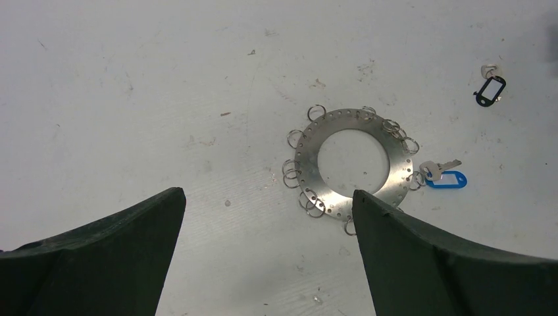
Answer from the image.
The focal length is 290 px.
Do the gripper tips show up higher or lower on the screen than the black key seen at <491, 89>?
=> In the shot, the gripper tips appear lower than the black key seen at <491, 89>.
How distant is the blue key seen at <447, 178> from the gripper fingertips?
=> I'd put it at 28.5 centimetres.
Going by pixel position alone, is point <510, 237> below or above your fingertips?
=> Point <510, 237> appears below the fingertips in the frame.
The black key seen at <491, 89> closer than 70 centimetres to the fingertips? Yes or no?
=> yes
